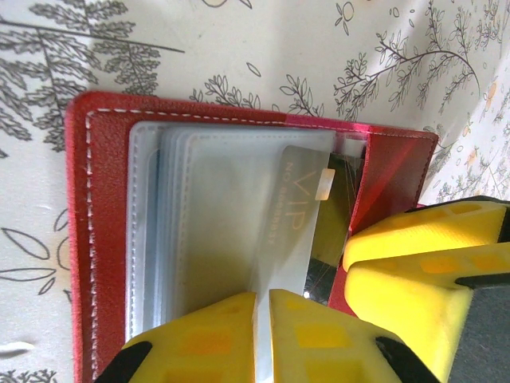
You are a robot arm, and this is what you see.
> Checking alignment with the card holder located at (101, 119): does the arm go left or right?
Left
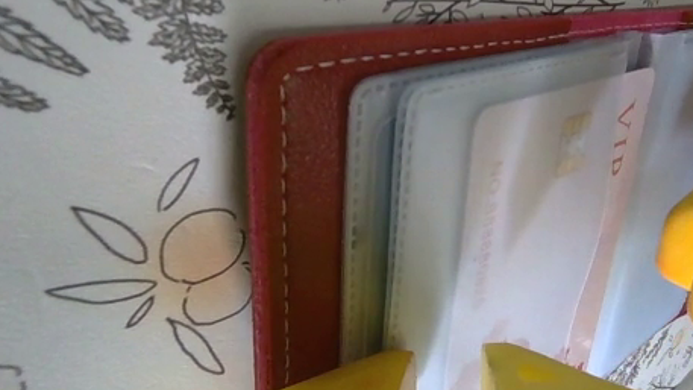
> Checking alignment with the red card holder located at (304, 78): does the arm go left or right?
Left
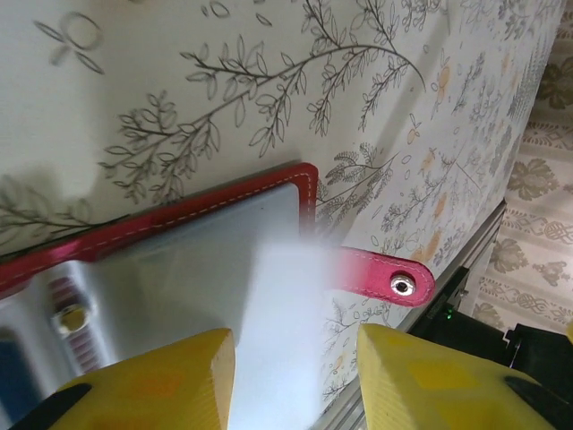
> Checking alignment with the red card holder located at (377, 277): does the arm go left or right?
Right
